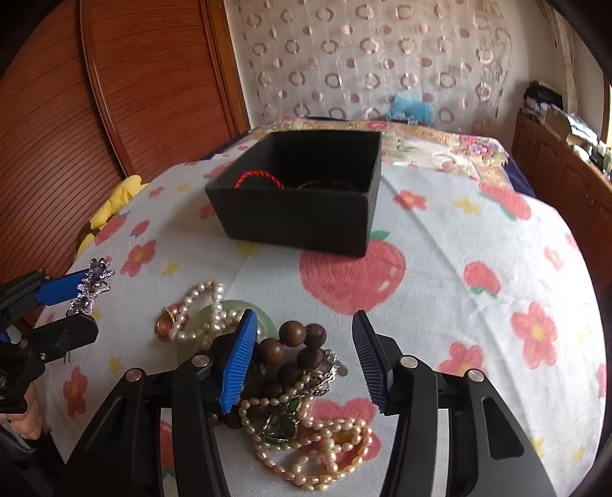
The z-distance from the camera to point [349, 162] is 23.0 cm.
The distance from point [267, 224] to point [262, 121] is 227.9 cm.
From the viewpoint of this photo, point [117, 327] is 15.8 cm away.
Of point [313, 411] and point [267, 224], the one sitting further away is point [267, 224].
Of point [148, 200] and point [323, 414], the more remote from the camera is point [148, 200].
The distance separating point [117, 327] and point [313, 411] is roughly 18.4 cm.
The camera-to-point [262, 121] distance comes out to 200.8 cm.
